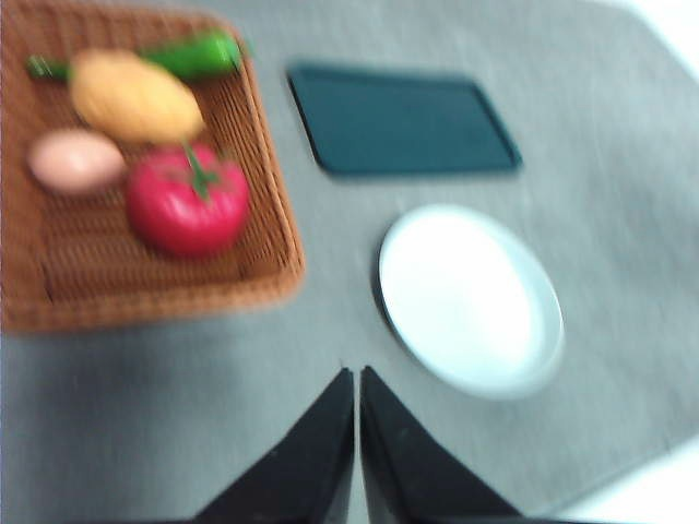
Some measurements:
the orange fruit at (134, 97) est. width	6.4 cm.
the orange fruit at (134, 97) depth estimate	36.6 cm.
